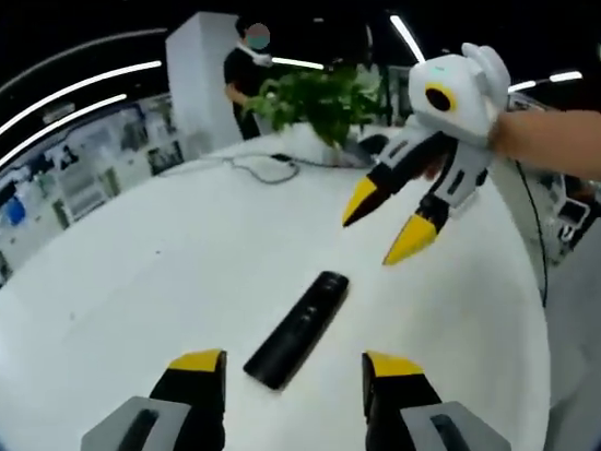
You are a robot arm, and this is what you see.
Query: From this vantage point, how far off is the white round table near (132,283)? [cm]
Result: 28.5 cm.
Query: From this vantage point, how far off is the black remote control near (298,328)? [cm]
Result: 20.8 cm.
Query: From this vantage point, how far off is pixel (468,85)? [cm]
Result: 11.0 cm.
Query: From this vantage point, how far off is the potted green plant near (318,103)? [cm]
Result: 52.9 cm.
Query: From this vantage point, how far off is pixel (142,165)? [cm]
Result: 203.6 cm.
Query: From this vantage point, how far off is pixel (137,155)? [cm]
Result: 196.7 cm.
